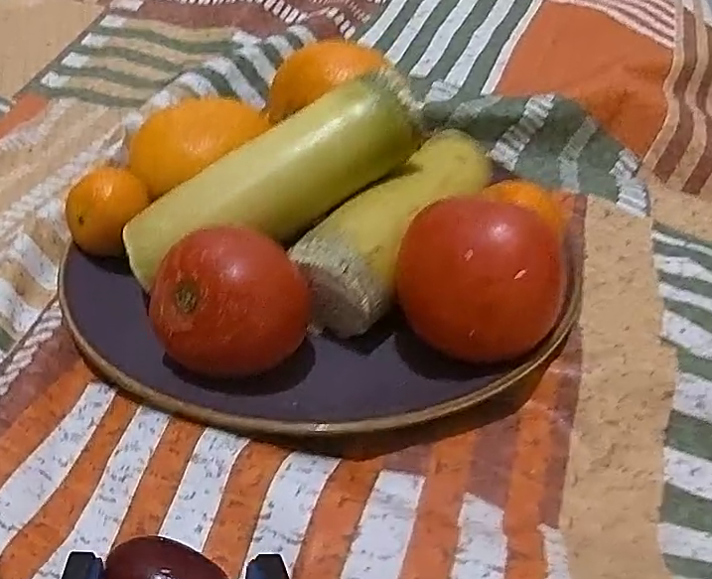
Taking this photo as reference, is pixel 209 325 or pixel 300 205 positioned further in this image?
pixel 300 205

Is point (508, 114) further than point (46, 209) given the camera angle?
Yes

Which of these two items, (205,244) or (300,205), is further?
(300,205)

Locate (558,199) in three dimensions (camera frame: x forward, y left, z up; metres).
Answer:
(0.279, -0.097, 0.045)

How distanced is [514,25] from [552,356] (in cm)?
32.9

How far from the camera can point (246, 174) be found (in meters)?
0.203

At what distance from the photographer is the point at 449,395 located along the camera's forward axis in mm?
168

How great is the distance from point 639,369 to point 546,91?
0.235 m

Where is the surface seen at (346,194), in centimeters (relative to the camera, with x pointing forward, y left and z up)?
(21.2, 0.2, 3.3)

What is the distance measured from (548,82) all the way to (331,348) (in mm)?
271

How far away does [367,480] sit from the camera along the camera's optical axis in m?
0.158

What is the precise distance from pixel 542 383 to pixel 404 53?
29.1 centimetres

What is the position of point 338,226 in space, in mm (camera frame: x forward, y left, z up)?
(197, 5, 20)

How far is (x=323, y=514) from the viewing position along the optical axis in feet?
0.456

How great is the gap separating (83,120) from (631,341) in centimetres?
32.5

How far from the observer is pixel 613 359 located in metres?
0.188

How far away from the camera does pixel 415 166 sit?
226 mm

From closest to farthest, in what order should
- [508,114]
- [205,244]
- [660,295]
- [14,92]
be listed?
[205,244]
[660,295]
[508,114]
[14,92]

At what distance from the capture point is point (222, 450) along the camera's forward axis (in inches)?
6.11

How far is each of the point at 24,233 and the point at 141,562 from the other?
0.553 ft

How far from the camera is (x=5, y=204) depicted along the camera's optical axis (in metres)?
0.285

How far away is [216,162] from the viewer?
211mm

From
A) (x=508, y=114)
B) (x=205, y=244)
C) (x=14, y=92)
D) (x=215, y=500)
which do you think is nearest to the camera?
(x=215, y=500)
